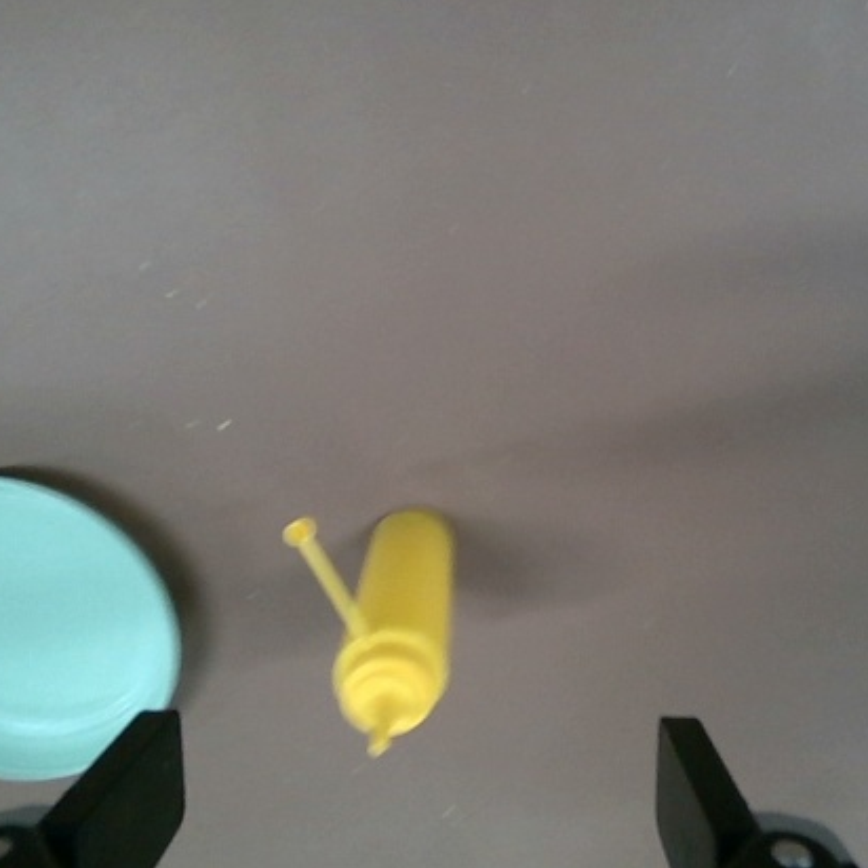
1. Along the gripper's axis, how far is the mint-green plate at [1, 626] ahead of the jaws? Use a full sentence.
Along the tool axis, the mint-green plate at [1, 626] sits beyond the tool tip by 32.4 centimeters.
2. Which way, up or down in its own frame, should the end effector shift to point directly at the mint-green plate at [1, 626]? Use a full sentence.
In the end effector's frame, pointing straight at the mint-green plate at [1, 626] requires the gripper to move down.
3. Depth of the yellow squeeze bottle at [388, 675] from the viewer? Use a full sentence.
The yellow squeeze bottle at [388, 675] sits 34.0 centimeters from the camera.
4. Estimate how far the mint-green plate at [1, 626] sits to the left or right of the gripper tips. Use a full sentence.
The lateral offset of the mint-green plate at [1, 626] from the gripper fingertips is 27.9 centimeters left.
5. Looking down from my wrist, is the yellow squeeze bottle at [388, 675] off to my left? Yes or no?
yes
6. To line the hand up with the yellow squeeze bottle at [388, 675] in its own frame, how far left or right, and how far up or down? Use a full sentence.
In the gripper frame, pointing the fingers straight at the yellow squeeze bottle at [388, 675] calls for a shift of 2.6 centimeters left and 6.1 centimeters down.
